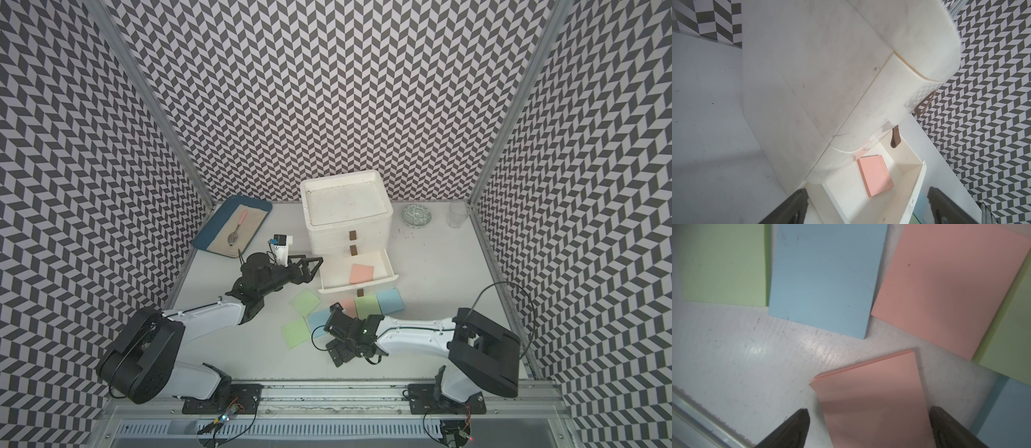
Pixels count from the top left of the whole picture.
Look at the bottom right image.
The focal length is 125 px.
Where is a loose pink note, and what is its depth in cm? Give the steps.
Pixel: (872, 398)
Endpoints: (825, 422), (925, 397)
Apparent size = sqrt((925 - 825)**2 + (422 - 397)**2) = 103 px
Actual size ~ 7.7 cm
Distance from the camera = focal length * actual size / apparent size = 125 * 7.7 / 103 = 9.3 cm
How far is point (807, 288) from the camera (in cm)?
9.3
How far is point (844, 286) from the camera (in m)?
0.09
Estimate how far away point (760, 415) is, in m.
0.11
